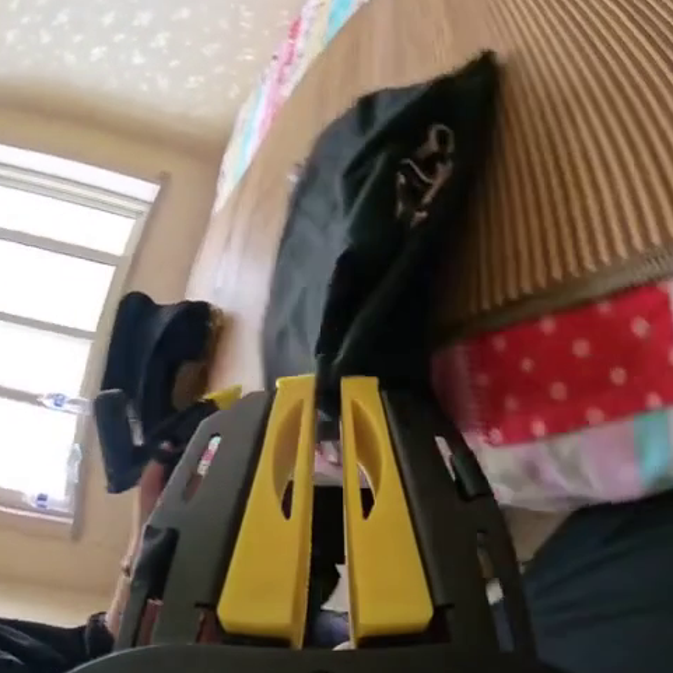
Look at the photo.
depth check: the point at (230, 100) beyond the point at (265, 227)? (Y/N)
Answer: Y.
The point at (65, 420) is how far from the point at (2, 377) in metres? No need to be exact.
Answer: 0.4 metres or so.
Need the farther of the point at (280, 55) and the point at (60, 87) from the camera.
Answer: The point at (60, 87), it's more distant.
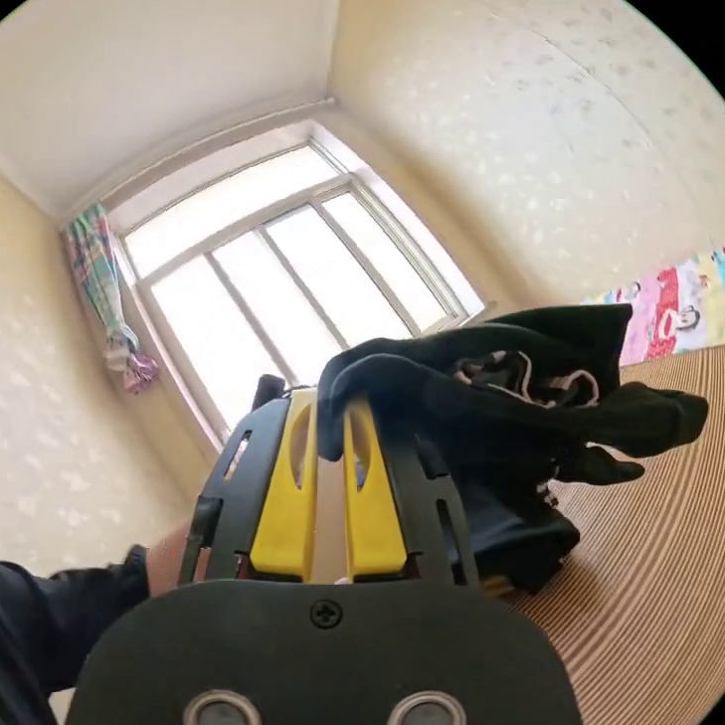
depth check: the point at (235, 252) beyond the point at (90, 470)? (Y/N)
Answer: Y.
The point at (348, 164) is how far from the point at (152, 451) in metres? No need to be exact.
Answer: 2.6 metres or so.
Need the farther of the point at (348, 164) and the point at (152, 451) from the camera.
Answer: The point at (348, 164), it's more distant.
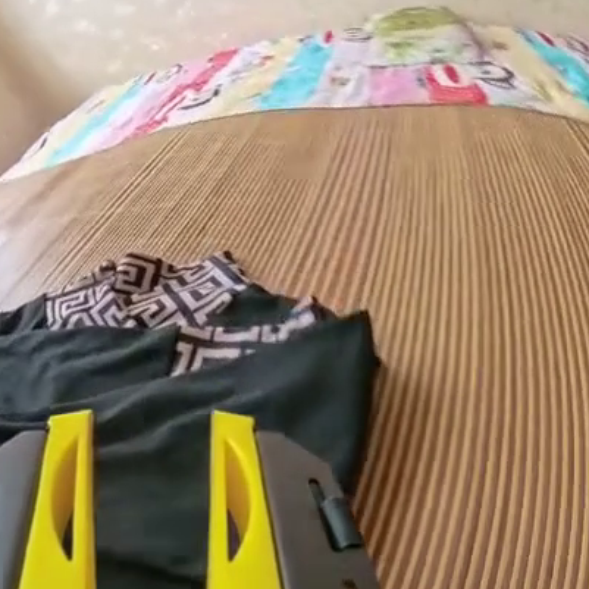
depth check: the point at (88, 388) beyond the point at (179, 570)? (Y/N)
Answer: Y.
The point at (179, 570) is how far from the point at (88, 388) in metres? No need to be exact.
Answer: 0.2 metres or so.
Need the farther of the point at (279, 222) and the point at (344, 385) from the camera.
Answer: The point at (279, 222), it's more distant.
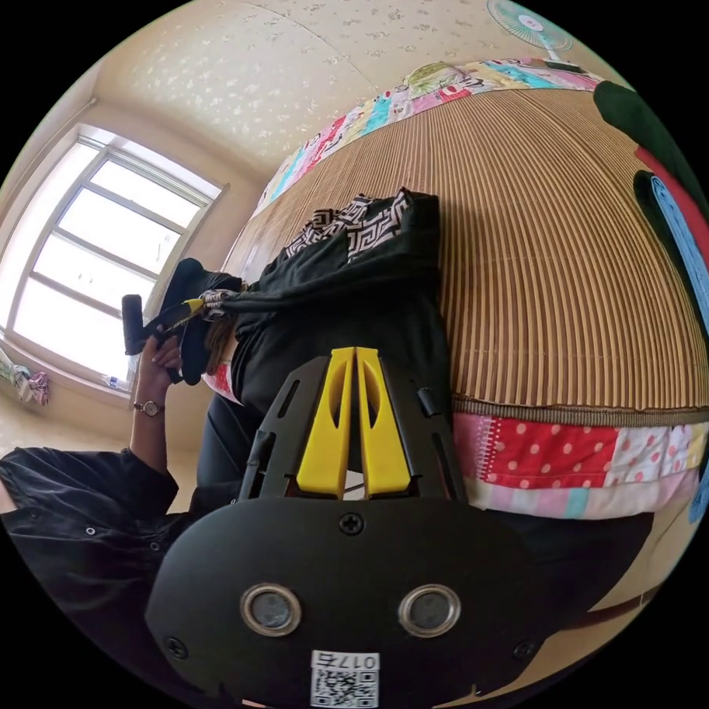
depth check: the point at (263, 224) beyond the point at (485, 502)? (Y/N)
Answer: Y.
The point at (471, 345) is how far from the point at (286, 473) in metres? No need to be exact.
Answer: 0.2 metres or so.
Need the farther of the point at (286, 473) and the point at (213, 189) from the camera.
Answer: The point at (213, 189), it's more distant.
